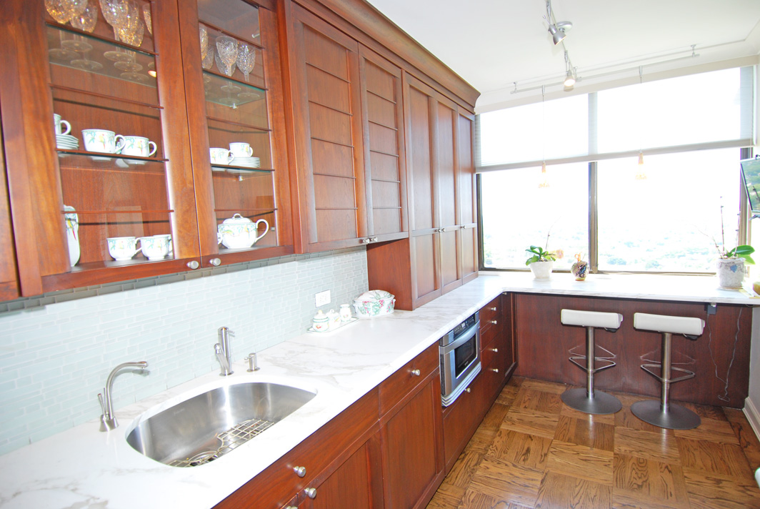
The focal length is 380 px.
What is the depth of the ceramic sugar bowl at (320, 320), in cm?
198.7
